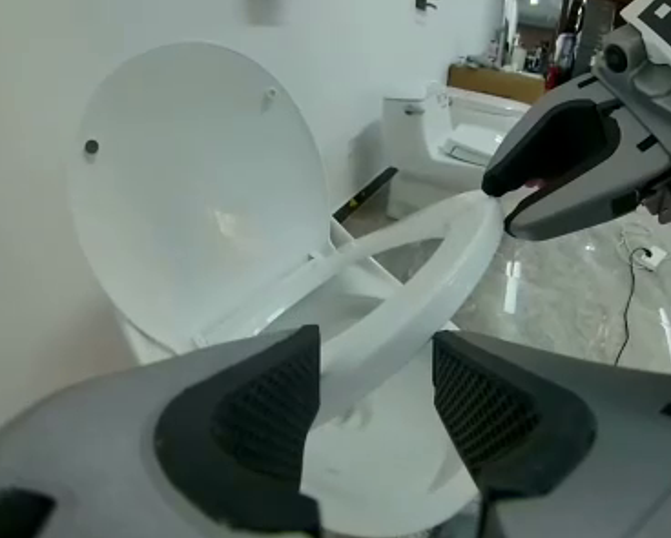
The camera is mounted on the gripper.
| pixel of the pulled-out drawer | not visible |
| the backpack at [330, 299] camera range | not visible |
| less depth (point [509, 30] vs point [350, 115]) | point [350, 115] |
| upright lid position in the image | [186, 188] |
